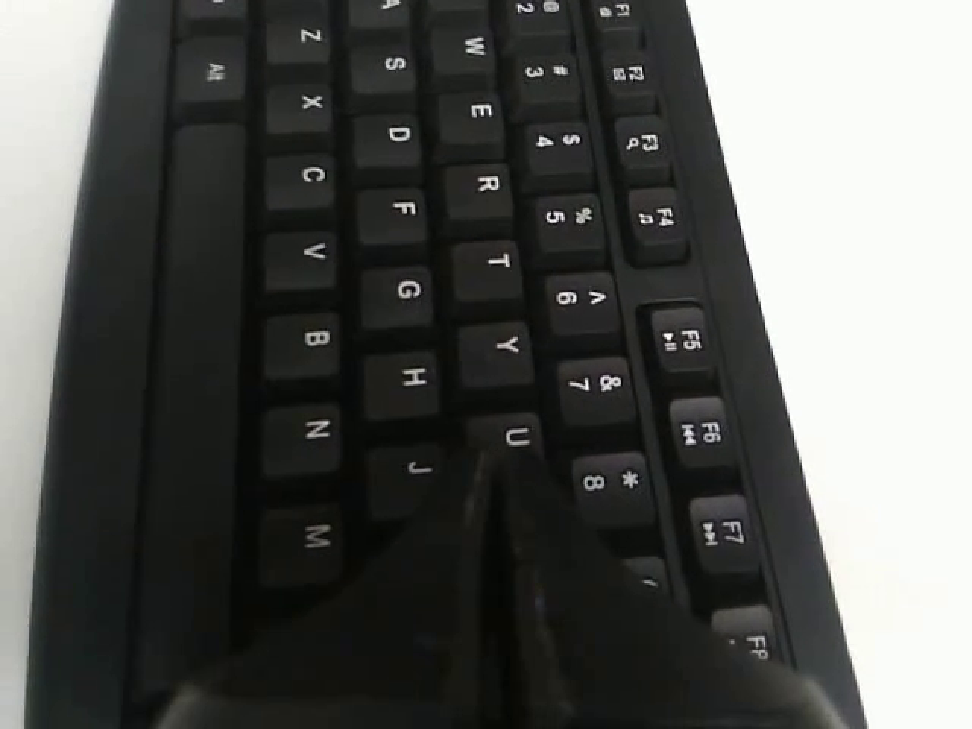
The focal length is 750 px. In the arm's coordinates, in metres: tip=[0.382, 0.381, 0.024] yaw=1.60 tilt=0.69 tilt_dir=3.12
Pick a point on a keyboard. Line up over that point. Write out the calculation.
Keyboard: pixel (389, 234)
Where the gripper would land: (487, 549)
Error right in the image ≈ -0.021 m
Error up in the image ≈ 0.064 m
Image right, in the arm's axes = (cos(yaw), sin(yaw)) = (cos(1.60), sin(1.60)) = (-0.029, 1.000)
Image up, in the arm's axes = (-sin(yaw), cos(yaw)) = (-1.000, -0.029)
Move = error right × image right + error up × image up = -0.021 × (-0.029, 1.000) + 0.064 × (-1.000, -0.029) = (-0.063, -0.023) m
New position = tip + move = (0.382, 0.381) + (-0.063, -0.023) = (0.319, 0.358) m
Distance to move = √((-0.063)² + (-0.023)²) = 0.067 m
Lined up before the move (within 0.02 m)? 0.067 ≥ 0.02, so no
